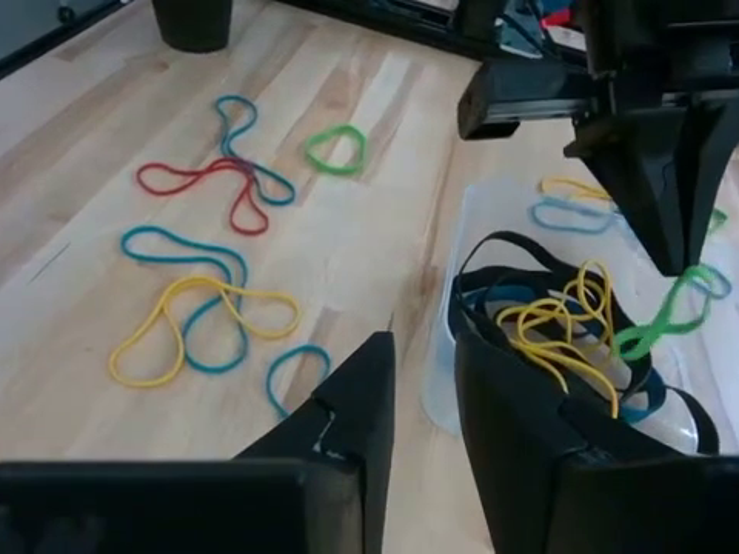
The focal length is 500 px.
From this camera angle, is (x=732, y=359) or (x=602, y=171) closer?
(x=602, y=171)

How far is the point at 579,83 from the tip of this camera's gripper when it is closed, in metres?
0.168

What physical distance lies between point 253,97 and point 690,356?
417mm

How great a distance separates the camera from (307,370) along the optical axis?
0.955ft

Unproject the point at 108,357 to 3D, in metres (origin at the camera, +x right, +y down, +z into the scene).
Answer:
(-0.142, 0.044, 0.277)

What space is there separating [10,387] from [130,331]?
61 mm

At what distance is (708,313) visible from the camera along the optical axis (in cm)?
37.8

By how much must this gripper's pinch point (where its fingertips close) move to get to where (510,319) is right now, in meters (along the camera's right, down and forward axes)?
(0.073, 0.008, 0.199)

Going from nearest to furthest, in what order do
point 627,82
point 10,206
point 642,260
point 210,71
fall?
point 627,82 < point 10,206 < point 642,260 < point 210,71

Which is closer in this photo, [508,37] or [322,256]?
[322,256]

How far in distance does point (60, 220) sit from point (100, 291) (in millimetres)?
69

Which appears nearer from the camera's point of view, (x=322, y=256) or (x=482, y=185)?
(x=322, y=256)

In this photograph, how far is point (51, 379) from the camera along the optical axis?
26.4 centimetres

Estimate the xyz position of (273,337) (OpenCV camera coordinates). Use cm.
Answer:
(-5.7, 3.6, 30.1)

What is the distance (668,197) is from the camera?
8.51 inches

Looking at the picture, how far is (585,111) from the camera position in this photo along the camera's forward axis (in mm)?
226

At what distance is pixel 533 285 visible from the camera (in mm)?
327

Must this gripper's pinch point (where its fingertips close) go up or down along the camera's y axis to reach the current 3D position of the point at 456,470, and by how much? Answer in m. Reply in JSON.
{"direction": "down", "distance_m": 0.086}

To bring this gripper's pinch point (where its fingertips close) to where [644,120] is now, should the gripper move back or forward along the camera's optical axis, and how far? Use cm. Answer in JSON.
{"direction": "forward", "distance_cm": 9.8}

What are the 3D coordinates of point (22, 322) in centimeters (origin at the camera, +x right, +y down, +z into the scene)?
(-19.3, 2.5, 28.2)

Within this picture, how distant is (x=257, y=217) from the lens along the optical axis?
36.4 centimetres

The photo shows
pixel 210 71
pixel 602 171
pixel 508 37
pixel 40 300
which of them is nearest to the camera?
pixel 602 171

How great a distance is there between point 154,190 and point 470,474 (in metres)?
0.285

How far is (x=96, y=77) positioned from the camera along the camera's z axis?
44.2 centimetres

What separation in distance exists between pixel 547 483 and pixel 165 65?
1.686ft

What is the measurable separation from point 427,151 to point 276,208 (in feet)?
0.519

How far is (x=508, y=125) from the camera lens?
0.239 meters
